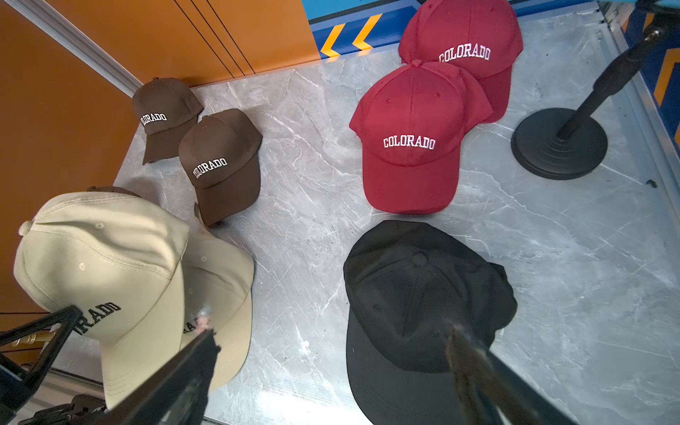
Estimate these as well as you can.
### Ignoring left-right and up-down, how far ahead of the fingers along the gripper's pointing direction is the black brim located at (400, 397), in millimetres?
Around 111 millimetres to go.

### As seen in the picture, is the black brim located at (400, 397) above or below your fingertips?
The black brim located at (400, 397) appears below the fingertips in the picture.

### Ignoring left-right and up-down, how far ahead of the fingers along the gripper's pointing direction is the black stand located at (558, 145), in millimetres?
Around 297 millimetres to go.

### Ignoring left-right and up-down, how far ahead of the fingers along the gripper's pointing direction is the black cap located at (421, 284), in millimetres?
Around 143 millimetres to go.

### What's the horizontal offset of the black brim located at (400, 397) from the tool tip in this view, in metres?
About 0.086 metres to the right, I think.

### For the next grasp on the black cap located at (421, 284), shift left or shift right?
Hmm, right.

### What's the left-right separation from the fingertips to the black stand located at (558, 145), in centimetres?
Just about 33.5 centimetres to the right.

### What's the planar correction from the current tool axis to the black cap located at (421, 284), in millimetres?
Move 99 millimetres to the right and 104 millimetres down.

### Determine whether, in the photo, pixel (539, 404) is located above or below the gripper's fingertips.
In the photo, pixel (539, 404) is below the gripper's fingertips.

